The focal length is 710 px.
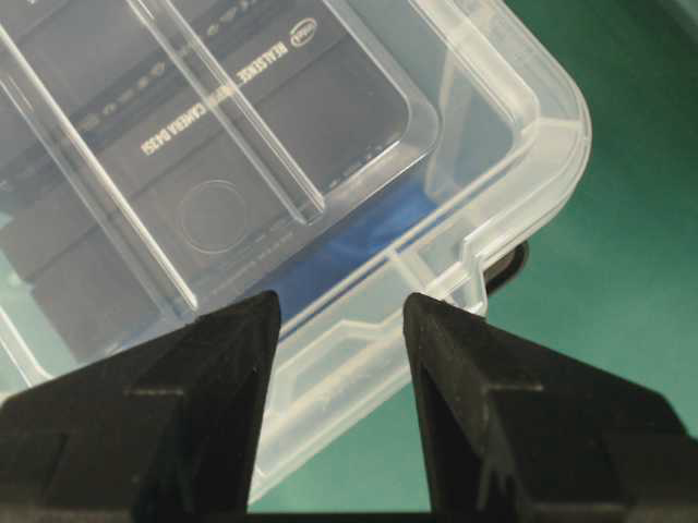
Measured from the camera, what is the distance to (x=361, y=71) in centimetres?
23.0

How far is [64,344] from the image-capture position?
0.223m

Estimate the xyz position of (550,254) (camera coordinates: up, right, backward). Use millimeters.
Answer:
(7, 86, -295)

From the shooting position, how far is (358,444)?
315 millimetres

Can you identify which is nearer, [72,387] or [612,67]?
[72,387]

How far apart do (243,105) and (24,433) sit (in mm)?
168

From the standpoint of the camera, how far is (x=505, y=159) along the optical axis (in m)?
0.185

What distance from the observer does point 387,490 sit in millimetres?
311

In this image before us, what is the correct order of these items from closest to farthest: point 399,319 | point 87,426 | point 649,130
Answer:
1. point 87,426
2. point 399,319
3. point 649,130

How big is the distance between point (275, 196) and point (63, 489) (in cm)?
16.4

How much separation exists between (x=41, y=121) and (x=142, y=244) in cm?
5.4

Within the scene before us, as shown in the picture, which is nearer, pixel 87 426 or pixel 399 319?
pixel 87 426

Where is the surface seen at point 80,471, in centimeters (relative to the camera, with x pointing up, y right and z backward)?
(-2.0, -2.7, -7.1)

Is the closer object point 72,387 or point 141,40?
point 72,387

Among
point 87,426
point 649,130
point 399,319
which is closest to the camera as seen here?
point 87,426

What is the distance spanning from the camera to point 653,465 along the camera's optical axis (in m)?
0.072

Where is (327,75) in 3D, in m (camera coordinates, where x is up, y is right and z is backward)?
(0.064, -0.005, -0.231)

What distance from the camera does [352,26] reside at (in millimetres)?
232

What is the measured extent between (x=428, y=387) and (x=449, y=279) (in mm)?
48

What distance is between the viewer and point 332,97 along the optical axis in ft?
0.753

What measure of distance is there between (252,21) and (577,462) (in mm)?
199

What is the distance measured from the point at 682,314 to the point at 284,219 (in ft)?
0.572

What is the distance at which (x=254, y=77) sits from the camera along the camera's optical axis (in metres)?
0.232
